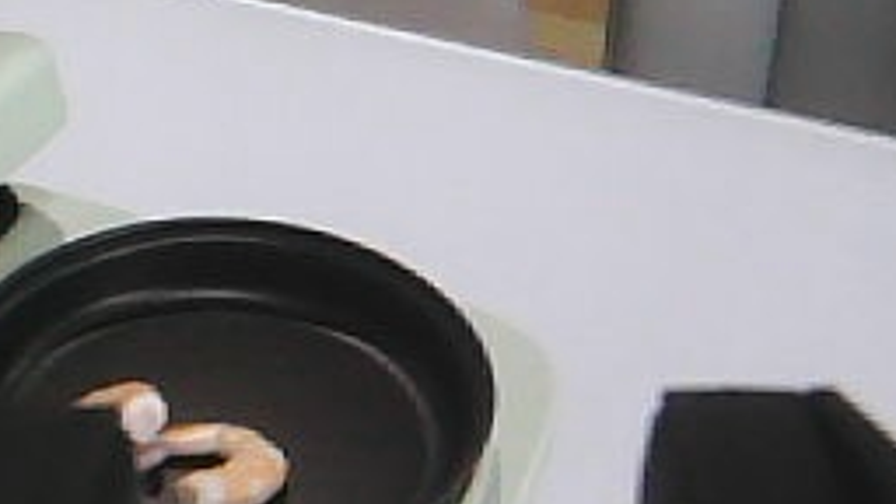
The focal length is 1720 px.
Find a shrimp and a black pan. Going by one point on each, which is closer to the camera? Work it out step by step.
Shrimp: at (257, 470), depth ≈ 49.9 cm
Black pan: at (285, 330), depth ≈ 57.6 cm
Depths: 49.9 < 57.6
Answer: shrimp
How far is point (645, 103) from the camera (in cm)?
86.7
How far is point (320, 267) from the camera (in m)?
0.582
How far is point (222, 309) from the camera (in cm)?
58.4
